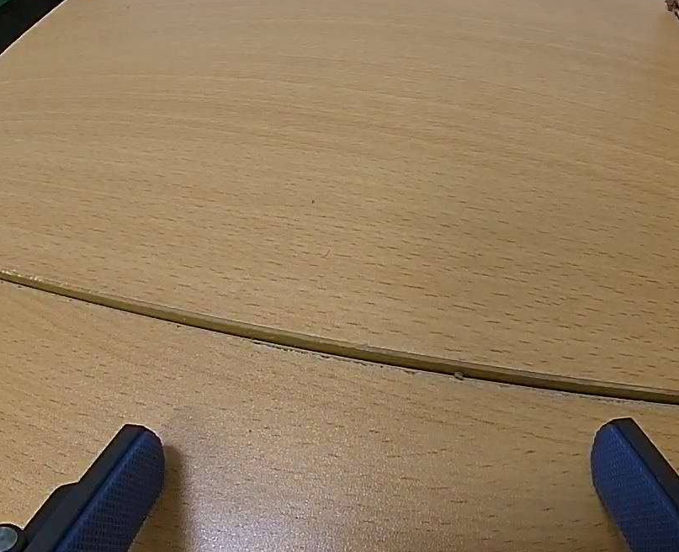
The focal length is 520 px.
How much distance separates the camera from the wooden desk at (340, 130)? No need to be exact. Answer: Around 18 centimetres.
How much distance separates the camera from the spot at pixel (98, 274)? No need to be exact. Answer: Around 15 centimetres.
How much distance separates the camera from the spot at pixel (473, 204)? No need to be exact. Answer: Around 16 centimetres.
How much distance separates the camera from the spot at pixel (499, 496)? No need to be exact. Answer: Around 11 centimetres.
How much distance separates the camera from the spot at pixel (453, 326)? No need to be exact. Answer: Around 13 centimetres.
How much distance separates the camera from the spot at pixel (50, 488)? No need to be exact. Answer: Around 11 centimetres.
